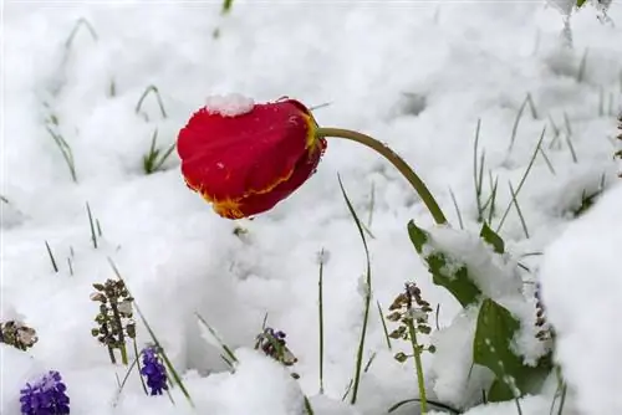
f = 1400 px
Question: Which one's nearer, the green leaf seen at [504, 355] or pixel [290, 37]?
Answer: the green leaf seen at [504, 355]

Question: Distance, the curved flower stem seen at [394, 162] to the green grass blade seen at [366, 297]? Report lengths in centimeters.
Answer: approximately 7.2 cm

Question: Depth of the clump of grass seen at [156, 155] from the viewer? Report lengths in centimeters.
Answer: approximately 85.8 cm

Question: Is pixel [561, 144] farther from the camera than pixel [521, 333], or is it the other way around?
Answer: pixel [561, 144]

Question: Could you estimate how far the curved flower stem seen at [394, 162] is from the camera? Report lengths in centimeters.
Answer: approximately 57.8 cm

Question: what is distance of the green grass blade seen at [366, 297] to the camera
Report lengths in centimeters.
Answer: approximately 61.9 cm

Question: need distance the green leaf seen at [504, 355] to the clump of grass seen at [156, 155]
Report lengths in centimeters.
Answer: approximately 36.1 cm

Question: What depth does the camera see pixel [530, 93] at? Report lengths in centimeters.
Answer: approximately 91.1 cm

